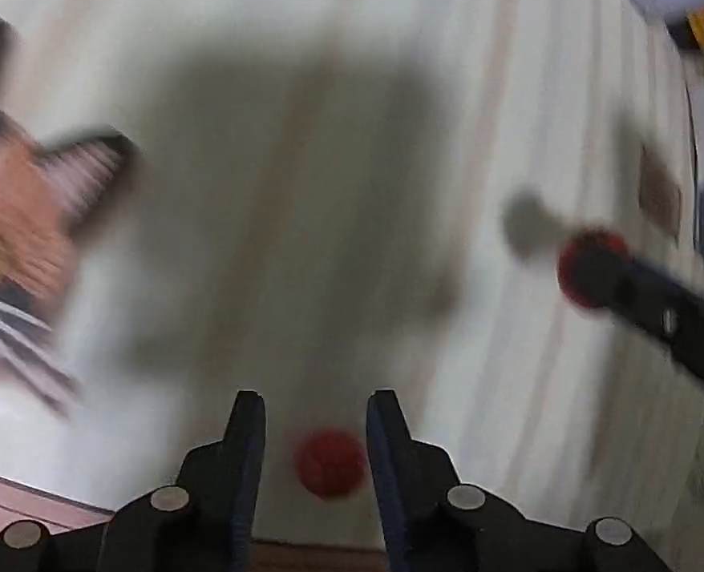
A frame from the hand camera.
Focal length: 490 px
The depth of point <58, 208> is 0.134 meters.
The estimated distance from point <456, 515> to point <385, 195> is 0.138 meters.
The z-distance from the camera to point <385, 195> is 0.189 meters.
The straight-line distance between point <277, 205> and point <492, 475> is 0.166 meters.
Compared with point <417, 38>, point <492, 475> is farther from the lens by 0.032 meters.
